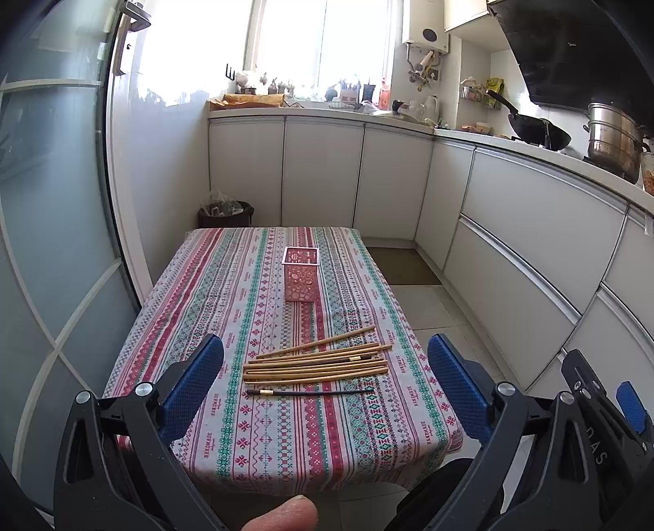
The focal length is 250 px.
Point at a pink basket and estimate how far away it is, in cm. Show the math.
Pixel: (298, 286)
Edges: (300, 247), (300, 301)
Size in the image = 301 - 247 = 54 px
True size ≈ 11.9 cm
Depth = focal length · true size / size in the image = 250 · 11.9 / 54 = 55.1 cm
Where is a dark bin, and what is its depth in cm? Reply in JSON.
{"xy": [239, 220], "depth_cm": 108.3}
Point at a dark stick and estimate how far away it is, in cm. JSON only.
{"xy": [250, 391], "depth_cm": 33.4}
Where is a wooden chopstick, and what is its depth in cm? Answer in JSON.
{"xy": [362, 331], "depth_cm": 47.4}
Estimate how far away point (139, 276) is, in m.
0.448
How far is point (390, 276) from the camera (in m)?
1.268
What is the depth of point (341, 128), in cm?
111.9
